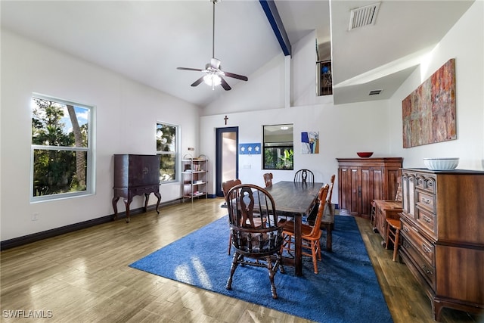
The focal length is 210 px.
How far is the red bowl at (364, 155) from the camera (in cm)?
438.3
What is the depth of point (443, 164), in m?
1.651
